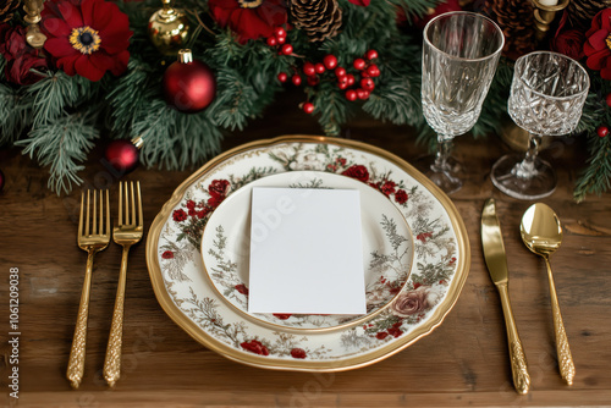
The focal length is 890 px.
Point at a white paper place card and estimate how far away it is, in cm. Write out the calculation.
Position in the image: (306, 252)
Endpoints: (297, 188), (314, 313)
Size in the image = √((314 - 297)² + (313 - 188)²) = 126 px
Real size ≈ 10.9 cm
Distance from the camera = focal length · real size / size in the image = 890 · 10.9 / 126 = 77.0 cm
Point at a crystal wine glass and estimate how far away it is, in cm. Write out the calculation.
Position in the image: (456, 84)
Endpoints: (439, 186), (467, 12)
Size in the image = √((467 - 439)² + (186 - 12)²) = 176 px
Real size ≈ 15.9 cm
Distance from the camera = focal length · real size / size in the image = 890 · 15.9 / 176 = 80.4 cm
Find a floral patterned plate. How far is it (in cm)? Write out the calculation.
Position in the image: (279, 341)
Endpoints: (147, 258), (469, 255)
Size in the image = √((469 - 147)² + (258 - 255)²) = 322 px
Real size ≈ 27.1 cm
Distance from the camera = focal length · real size / size in the image = 890 · 27.1 / 322 = 74.9 cm
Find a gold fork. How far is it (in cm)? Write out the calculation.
Position in the image: (126, 240)
Endpoints: (111, 386), (131, 183)
Size in the image = √((131 - 111)² + (386 - 183)²) = 204 px
Real size ≈ 17.9 cm
Distance from the camera = focal length · real size / size in the image = 890 · 17.9 / 204 = 78.1 cm
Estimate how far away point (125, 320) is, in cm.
73.7
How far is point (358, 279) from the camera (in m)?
0.749
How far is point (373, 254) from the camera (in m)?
0.770
